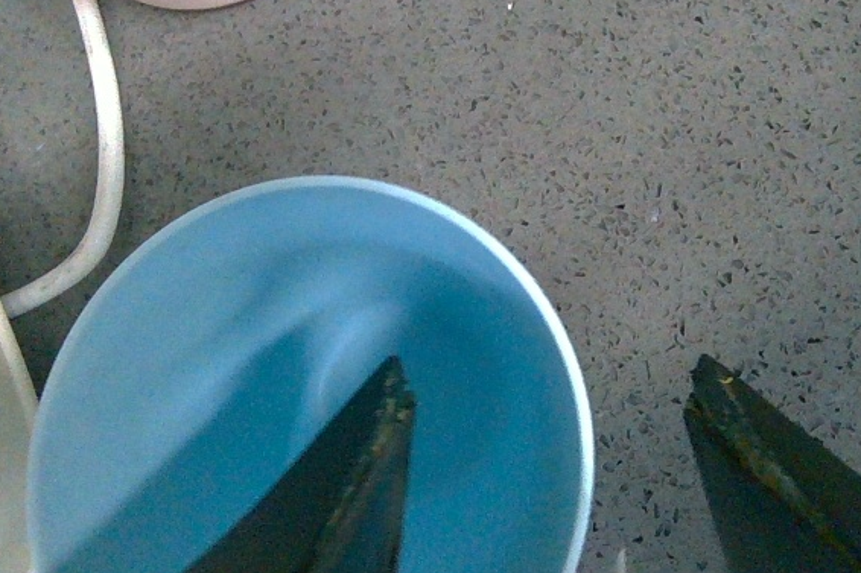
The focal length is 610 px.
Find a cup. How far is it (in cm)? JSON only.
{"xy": [231, 335], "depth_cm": 12.7}
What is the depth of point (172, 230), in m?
0.095
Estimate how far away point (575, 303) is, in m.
0.169
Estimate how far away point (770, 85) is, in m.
0.177
